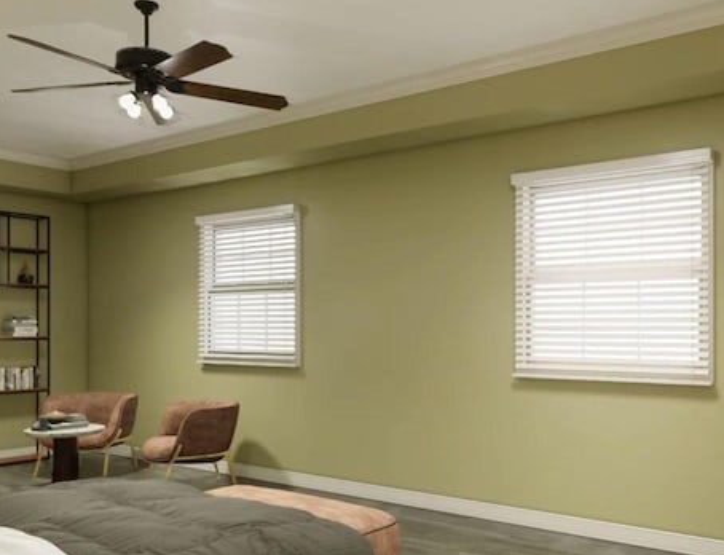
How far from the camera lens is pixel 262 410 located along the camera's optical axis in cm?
684

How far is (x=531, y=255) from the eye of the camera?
512 centimetres

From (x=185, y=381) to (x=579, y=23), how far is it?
4975 millimetres

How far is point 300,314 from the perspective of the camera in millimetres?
6542

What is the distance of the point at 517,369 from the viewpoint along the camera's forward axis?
16.9 feet

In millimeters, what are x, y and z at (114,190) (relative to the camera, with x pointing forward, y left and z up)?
(7744, 2381, 837)

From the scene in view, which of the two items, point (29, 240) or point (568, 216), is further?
point (29, 240)

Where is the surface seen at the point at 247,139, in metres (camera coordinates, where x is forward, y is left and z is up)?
(6.37, 0.91, 1.11)

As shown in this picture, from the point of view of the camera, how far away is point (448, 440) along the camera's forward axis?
5.51 m

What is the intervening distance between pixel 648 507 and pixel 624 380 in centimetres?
77

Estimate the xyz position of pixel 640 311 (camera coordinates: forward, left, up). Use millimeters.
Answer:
(4621, -1689, -208)

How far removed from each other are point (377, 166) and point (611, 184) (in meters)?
1.97

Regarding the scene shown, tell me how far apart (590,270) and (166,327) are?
4441 mm

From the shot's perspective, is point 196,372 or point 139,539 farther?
point 196,372

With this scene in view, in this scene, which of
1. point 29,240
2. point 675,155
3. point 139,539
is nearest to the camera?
point 139,539

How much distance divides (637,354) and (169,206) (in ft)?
15.9

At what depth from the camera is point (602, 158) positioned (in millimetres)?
4820

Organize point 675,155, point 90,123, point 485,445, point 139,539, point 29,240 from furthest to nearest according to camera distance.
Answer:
point 29,240 → point 90,123 → point 485,445 → point 675,155 → point 139,539

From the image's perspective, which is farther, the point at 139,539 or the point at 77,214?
the point at 77,214

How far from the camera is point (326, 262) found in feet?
21.0

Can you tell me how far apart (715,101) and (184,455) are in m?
4.57

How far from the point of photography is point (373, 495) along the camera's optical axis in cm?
590

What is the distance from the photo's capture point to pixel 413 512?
5.45 m
